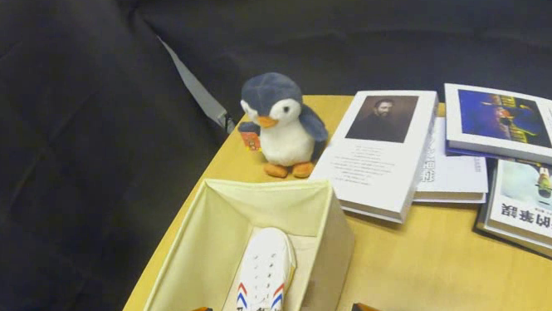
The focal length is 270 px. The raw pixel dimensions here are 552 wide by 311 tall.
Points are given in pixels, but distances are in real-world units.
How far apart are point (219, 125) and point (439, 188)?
100.3 cm

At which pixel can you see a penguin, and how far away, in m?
(279, 123), 0.451 m

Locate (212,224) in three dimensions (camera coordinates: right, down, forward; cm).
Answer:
(-9.5, 11.4, 37.8)

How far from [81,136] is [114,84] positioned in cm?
23.0

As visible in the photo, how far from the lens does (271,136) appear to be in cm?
49.0

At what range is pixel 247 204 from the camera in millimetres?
388

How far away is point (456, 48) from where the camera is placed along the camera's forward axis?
1.516 ft

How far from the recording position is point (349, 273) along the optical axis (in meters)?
0.362

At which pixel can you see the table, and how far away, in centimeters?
[449, 285], 28.2 centimeters

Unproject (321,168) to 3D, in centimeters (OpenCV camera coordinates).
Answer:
(7.5, 2.3, 44.4)

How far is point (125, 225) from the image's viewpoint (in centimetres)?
86.1

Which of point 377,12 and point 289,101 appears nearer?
point 289,101

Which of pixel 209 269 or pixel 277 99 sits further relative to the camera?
pixel 277 99

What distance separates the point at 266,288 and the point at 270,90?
33.7 centimetres

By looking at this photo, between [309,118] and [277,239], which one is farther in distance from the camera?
[309,118]

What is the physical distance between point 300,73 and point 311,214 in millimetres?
567

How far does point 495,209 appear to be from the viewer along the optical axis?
10.45 inches

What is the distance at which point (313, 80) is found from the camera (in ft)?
2.528

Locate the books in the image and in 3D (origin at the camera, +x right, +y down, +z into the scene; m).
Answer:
(383, 151), at (0.165, -0.011, 0.398)

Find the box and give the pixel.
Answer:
[175,260]

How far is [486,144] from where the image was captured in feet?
1.022
